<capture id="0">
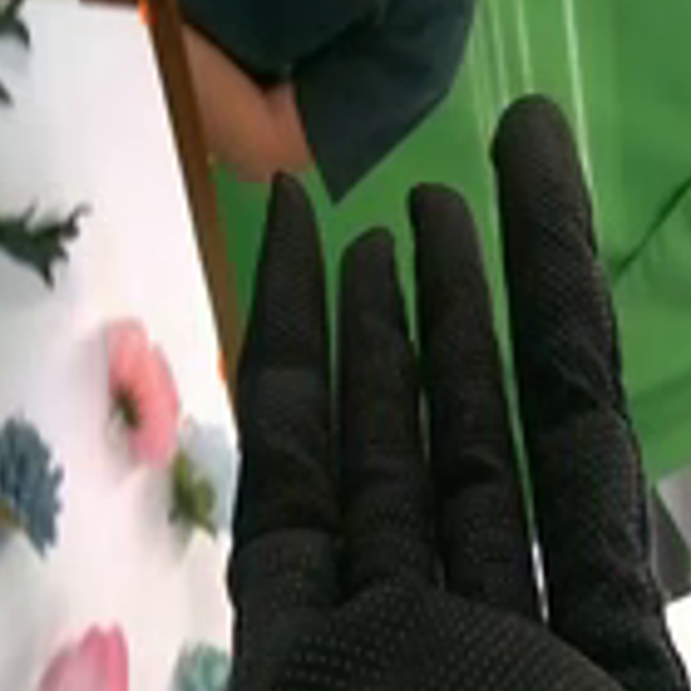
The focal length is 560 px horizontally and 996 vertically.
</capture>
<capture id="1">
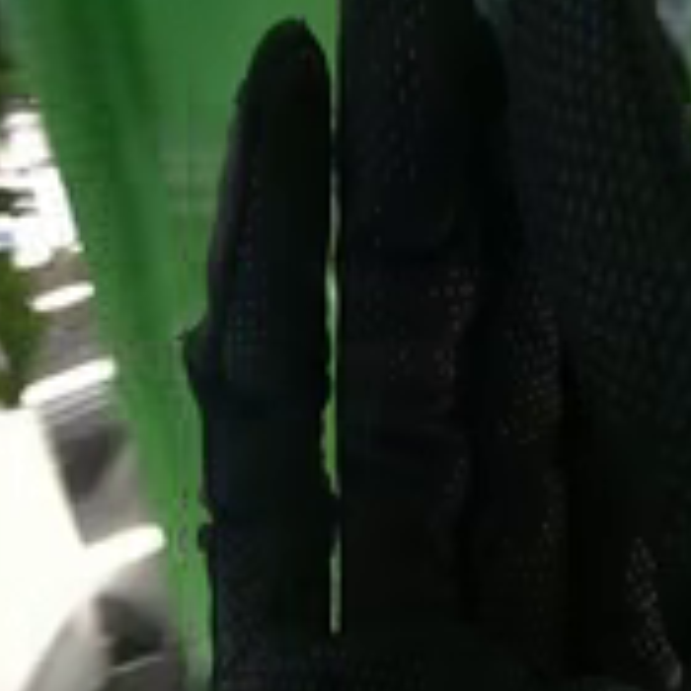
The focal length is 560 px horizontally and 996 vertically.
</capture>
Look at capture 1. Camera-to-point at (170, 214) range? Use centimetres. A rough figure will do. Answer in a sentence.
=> The point at (170, 214) is at a depth of 126 centimeters.
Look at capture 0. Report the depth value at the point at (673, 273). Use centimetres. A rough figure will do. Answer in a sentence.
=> The point at (673, 273) lies at roughly 124 centimeters from the camera.
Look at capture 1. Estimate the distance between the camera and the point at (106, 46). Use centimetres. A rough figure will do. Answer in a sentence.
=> Looking through the camera, the point at (106, 46) is about 120 centimeters away.
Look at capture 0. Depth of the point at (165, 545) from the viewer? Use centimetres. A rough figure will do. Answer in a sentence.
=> The distance between the lens and the point at (165, 545) is 33 centimeters.
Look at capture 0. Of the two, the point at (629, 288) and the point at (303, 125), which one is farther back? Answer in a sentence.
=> Between the point at (629, 288) and the point at (303, 125), the more distant from the lens is the point at (629, 288).
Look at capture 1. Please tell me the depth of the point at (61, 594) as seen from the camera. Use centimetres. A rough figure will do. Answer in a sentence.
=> The camera sees the point at (61, 594) at a depth of 317 centimeters.
